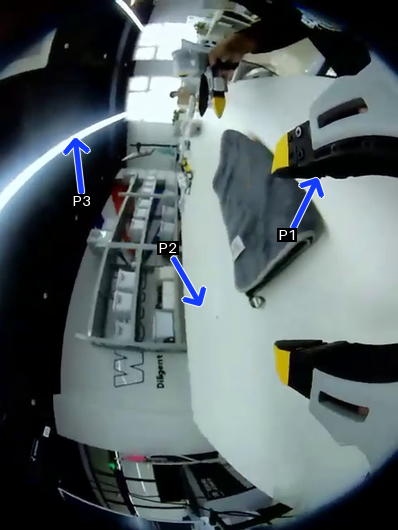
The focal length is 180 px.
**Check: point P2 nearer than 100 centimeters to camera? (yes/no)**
Yes.

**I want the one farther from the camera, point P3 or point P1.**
Point P3.

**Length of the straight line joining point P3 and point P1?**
321.0 centimeters.

